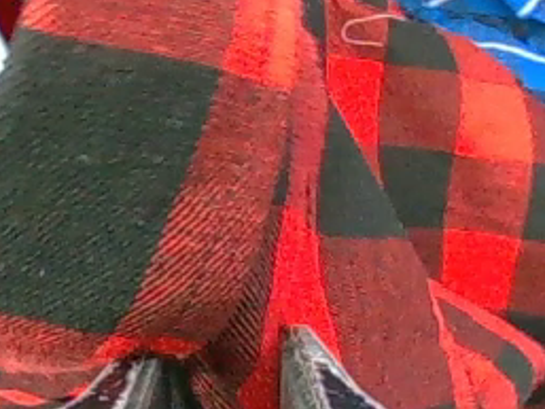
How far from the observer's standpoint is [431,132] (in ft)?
1.341

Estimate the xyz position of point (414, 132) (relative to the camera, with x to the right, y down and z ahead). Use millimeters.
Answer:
(69, -34, 408)

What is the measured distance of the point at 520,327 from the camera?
0.419 meters

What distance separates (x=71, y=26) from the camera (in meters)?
0.115

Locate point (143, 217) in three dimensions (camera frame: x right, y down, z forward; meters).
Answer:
(-0.019, 0.002, 0.119)

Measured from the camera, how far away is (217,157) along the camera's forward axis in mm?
124

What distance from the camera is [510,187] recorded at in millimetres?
413

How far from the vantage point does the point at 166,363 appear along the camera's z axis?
0.437 feet

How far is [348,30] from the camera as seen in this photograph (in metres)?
0.396

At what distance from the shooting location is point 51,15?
0.115 meters

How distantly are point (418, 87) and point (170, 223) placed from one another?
0.989 ft

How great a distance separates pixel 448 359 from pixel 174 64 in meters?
0.144

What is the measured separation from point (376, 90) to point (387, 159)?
0.034m

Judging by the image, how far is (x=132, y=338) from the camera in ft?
0.407

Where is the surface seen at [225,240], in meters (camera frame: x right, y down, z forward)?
(-0.007, 0.006, 0.125)

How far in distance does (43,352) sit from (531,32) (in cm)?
43.4
